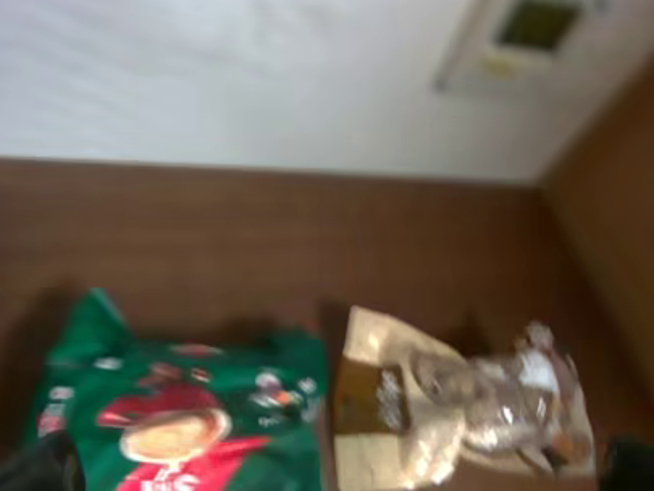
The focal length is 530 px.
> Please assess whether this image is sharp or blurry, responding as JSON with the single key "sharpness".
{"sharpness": "blurry"}
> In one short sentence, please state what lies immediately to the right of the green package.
A beige and brown package with a partly transparent section lies immediately to the right of the green package.
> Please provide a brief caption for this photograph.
Two packages on a brown surface
> left or right of the jaws: the point near (457, 406)
right
> What's the forward offset of the point near (457, 406) from the fingertips along the tool axis?
roughly 28.0 centimetres
